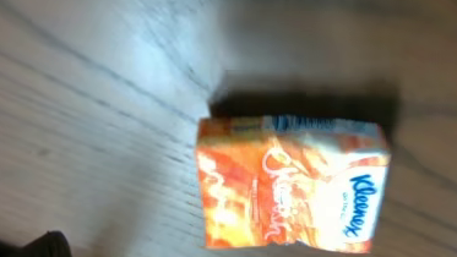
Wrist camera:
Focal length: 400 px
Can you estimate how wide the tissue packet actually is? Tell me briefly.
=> Just about 2.8 inches.
